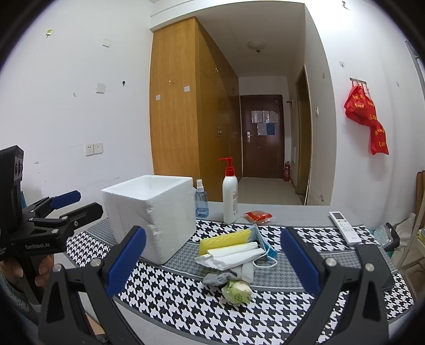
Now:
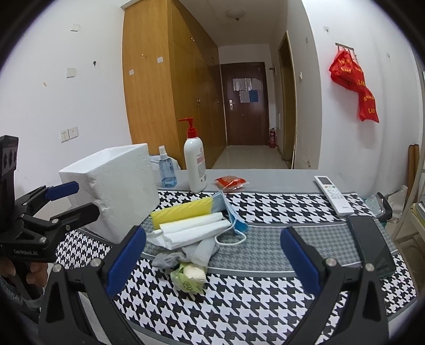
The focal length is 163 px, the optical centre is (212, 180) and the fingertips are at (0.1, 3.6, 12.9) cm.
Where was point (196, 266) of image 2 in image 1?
[244, 282]
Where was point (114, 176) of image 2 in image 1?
[166, 205]
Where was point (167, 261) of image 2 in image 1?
[219, 279]
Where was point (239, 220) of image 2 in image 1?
[271, 249]
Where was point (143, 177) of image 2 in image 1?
[187, 207]
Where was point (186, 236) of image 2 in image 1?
[233, 260]
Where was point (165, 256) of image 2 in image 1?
[217, 275]
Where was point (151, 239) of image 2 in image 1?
[200, 261]
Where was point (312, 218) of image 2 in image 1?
[327, 247]
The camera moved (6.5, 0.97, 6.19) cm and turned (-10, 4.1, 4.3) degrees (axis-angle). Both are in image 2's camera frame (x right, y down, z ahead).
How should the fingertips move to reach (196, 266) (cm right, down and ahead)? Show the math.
Match in image 1: (244, 282)
Lens distortion: too large to triangulate
Estimated depth ≈ 19.0 cm
Right of the camera ≈ -2.1 cm
Down from the camera ≈ 11.1 cm
From the fingertips = (right, down, depth) - fingertips = (-2.1, 11.1, 19.0) - (0.1, 3.6, 12.9) = (-2.2, 7.5, 6.1) cm
Between the fingers? no
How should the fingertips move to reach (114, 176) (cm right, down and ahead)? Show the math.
Match in image 1: (166, 205)
Lens distortion: too large to triangulate
Estimated depth ≈ 26.0 cm
Right of the camera ≈ -18.0 cm
Down from the camera ≈ -0.7 cm
From the fingertips = (right, down, depth) - fingertips = (-18.0, -0.7, 26.0) - (0.1, 3.6, 12.9) = (-18.1, -4.3, 13.1) cm
Between the fingers? no
